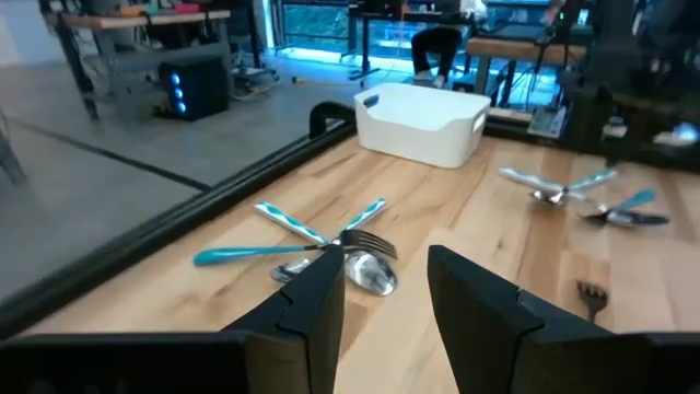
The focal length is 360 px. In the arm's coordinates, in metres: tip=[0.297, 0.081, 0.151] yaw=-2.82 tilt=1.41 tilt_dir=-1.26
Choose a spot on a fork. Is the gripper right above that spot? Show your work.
Fork: pixel (356, 239)
Going straight down, the gripper lands: below the picture
Error right in the picture ~ -0.002 m
Error up in the picture ~ 0.207 m
Picture right, in the arm's axes = (cos(yaw), sin(yaw)) = (cos(-2.82), sin(-2.82)) = (-0.949, -0.316)
Picture up, in the arm's axes = (-sin(yaw), cos(yaw)) = (0.316, -0.949)
Move = error right * picture right + error up * picture up = -0.002 * (-0.949, -0.316) + 0.207 * (0.316, -0.949) = (0.067, -0.196) m
New position = tip + move = (0.297, 0.081) + (0.067, -0.196) = (0.364, -0.115) m
Distance to move = sqrt(0.067**2 + (-0.196)**2) = 0.207 m
Lined up (within 0.02 m)? 0.207 >= 0.02, so no
